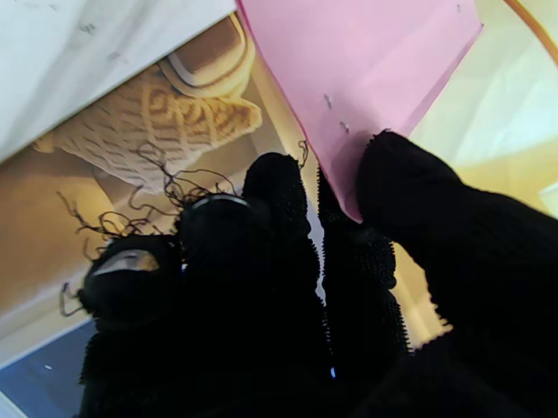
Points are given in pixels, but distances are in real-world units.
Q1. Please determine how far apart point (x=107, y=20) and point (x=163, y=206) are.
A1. roughly 23 centimetres

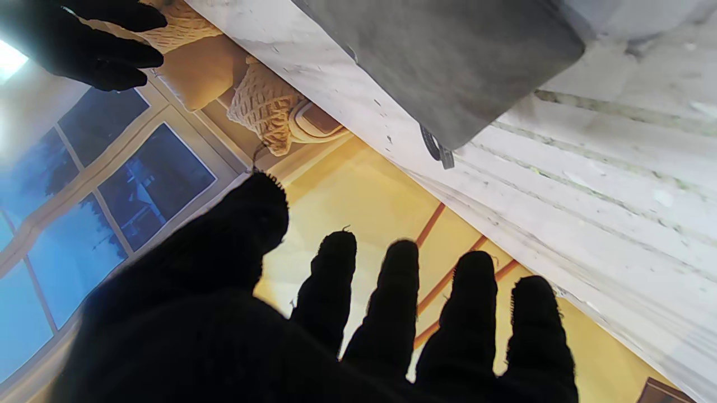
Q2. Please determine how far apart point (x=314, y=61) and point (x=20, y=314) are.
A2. roughly 78 centimetres

